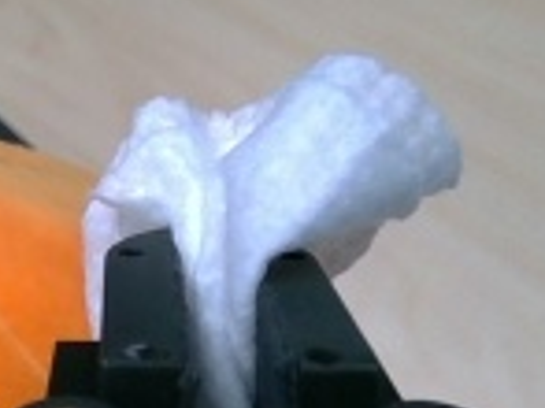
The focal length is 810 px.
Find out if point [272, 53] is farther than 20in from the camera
no
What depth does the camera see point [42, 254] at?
4.2in
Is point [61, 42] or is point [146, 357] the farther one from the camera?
point [61, 42]
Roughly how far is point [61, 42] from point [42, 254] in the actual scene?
10.9in
